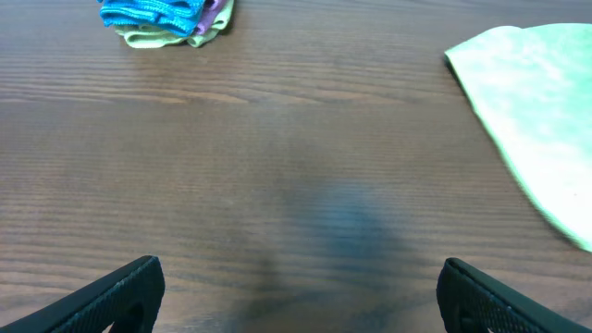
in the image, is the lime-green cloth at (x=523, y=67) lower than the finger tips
No.
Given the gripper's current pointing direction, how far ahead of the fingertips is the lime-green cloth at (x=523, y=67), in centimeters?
Roughly 29.3 cm.
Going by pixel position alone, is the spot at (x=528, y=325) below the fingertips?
Yes.
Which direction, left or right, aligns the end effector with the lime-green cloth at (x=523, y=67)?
Right.
